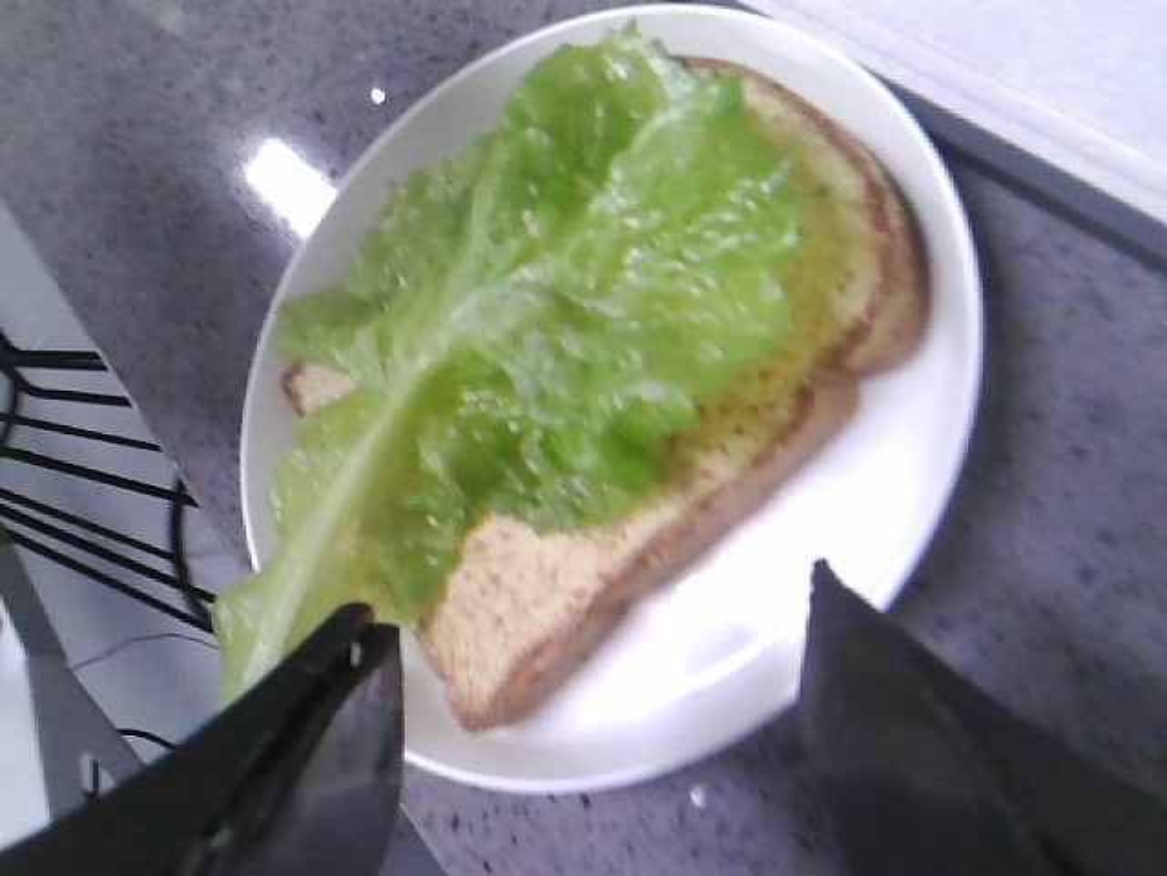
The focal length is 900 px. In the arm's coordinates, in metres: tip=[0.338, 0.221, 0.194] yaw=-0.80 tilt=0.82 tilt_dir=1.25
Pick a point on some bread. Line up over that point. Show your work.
Bread: at (533, 601)
Going straight down, the gripper lands at: (751, 685)
Error right in the picture ≈ -0.043 m
Error up in the picture ≈ 0.018 m
Picture right, in the arm's axes = (cos(yaw), sin(yaw)) = (cos(-0.80), sin(-0.80)) = (0.697, -0.717)
Picture up, in the arm's axes = (-sin(yaw), cos(yaw)) = (0.717, 0.697)
Move = error right × picture right + error up × picture up = -0.043 × (0.697, -0.717) + 0.018 × (0.717, 0.697) = (-0.017, 0.043) m
Goal = tip + move = (0.338, 0.221) + (-0.017, 0.043) = (0.321, 0.264) m
Length of the move = √((-0.017)² + 0.043²) = 0.046 m
Already lined up (within 0.02 m)? 0.046 ≥ 0.02, so no
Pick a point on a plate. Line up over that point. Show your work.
Plate: at (702, 661)
Going straight down, the gripper lands at: (751, 685)
Error right in the picture ≈ -0.013 m
Error up in the picture ≈ 0.005 m
Picture right, in the arm's axes = (cos(yaw), sin(yaw)) = (cos(-0.80), sin(-0.80)) = (0.697, -0.717)
Picture up, in the arm's axes = (-sin(yaw), cos(yaw)) = (0.717, 0.697)
Move = error right × picture right + error up × picture up = -0.013 × (0.697, -0.717) + 0.005 × (0.717, 0.697) = (-0.005, 0.013) m
Goal = tip + move = (0.338, 0.221) + (-0.005, 0.013) = (0.333, 0.234) m
Length of the move = √((-0.005)² + 0.013²) = 0.014 m
Already lined up (within 0.02 m)? 0.014 < 0.02, so yes
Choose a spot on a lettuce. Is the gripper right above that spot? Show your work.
Lettuce: at (557, 287)
Going straight down, the gripper lands at: (751, 685)
Error right in the picture ≈ -0.025 m
Error up in the picture ≈ 0.077 m
Picture right, in the arm's axes = (cos(yaw), sin(yaw)) = (cos(-0.80), sin(-0.80)) = (0.697, -0.717)
Picture up, in the arm's axes = (-sin(yaw), cos(yaw)) = (0.717, 0.697)
Move = error right × picture right + error up × picture up = -0.025 × (0.697, -0.717) + 0.077 × (0.717, 0.697) = (0.038, 0.072) m
Goal = tip + move = (0.338, 0.221) + (0.038, 0.072) = (0.376, 0.293) m
Length of the move = √(0.038² + 0.072²) = 0.081 m
Lined up (within 0.02 m)? 0.081 ≥ 0.02, so no
